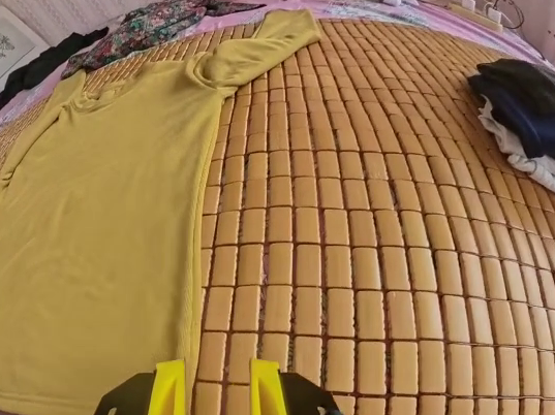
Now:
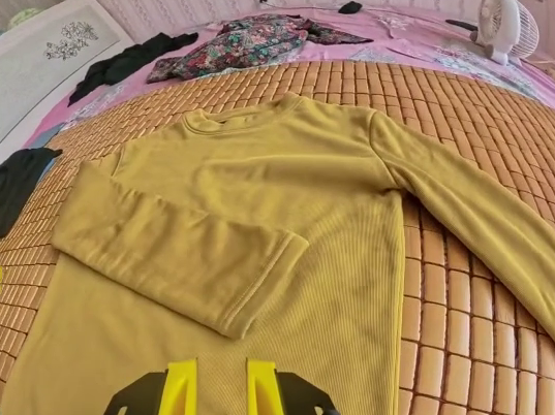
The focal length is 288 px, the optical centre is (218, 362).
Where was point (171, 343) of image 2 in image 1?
[88, 266]
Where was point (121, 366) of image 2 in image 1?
[50, 298]
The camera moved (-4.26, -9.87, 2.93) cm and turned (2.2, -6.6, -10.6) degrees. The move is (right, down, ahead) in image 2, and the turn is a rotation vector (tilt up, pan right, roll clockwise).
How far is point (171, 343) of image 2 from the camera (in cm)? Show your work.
Match in image 1: (88, 266)
Lens distortion: too large to triangulate
Depth ~ 28.5 cm
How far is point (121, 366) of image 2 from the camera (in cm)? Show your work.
Match in image 1: (50, 298)
Lens distortion: too large to triangulate
Depth ~ 29.5 cm
